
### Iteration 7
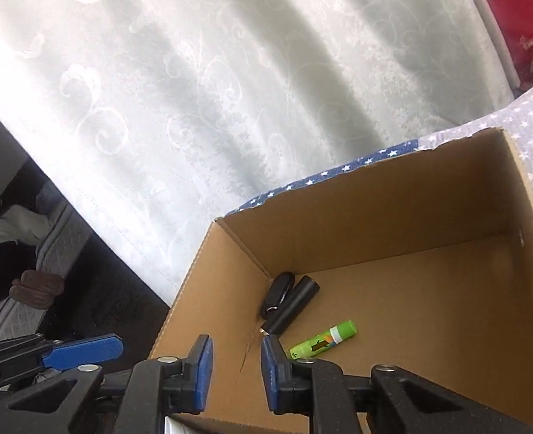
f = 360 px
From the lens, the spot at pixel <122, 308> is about 170.7 cm away.
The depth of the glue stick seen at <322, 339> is 32.9 cm.
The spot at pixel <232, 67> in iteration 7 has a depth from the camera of 66.4 cm.

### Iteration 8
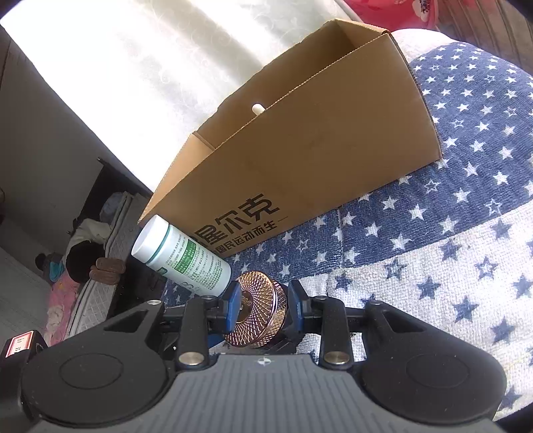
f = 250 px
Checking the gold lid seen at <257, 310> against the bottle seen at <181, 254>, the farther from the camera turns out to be the bottle.
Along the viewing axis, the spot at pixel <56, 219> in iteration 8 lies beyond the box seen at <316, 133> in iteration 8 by 237.3 cm.
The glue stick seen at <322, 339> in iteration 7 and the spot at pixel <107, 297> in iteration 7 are 184.2 cm apart.
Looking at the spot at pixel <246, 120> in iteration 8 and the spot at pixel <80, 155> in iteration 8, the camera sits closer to the spot at pixel <246, 120> in iteration 8.
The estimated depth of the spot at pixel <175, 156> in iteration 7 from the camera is 59.6 cm.
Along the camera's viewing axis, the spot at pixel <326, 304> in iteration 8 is 9.3 cm out.
